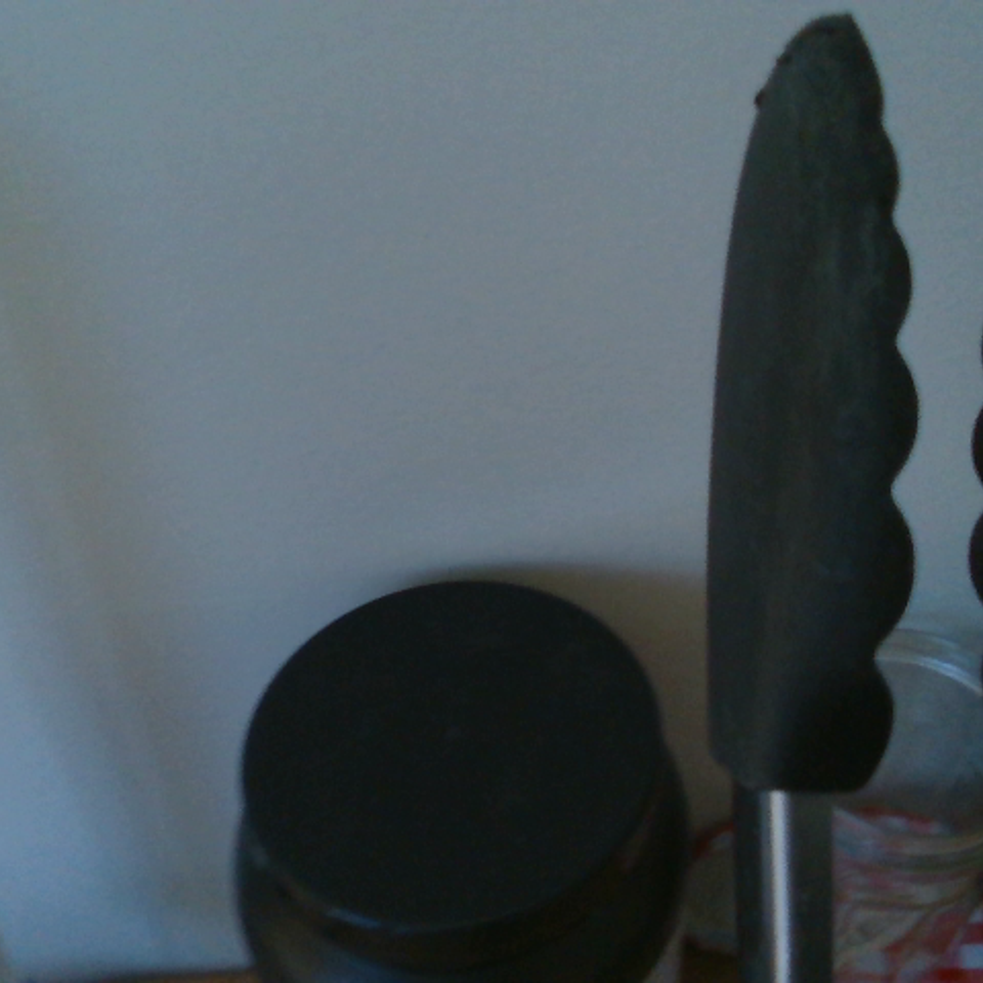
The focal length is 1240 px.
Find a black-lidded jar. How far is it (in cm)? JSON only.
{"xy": [463, 818], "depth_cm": 31.0}
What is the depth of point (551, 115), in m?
0.28
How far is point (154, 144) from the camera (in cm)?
28.4
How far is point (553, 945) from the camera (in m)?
0.30
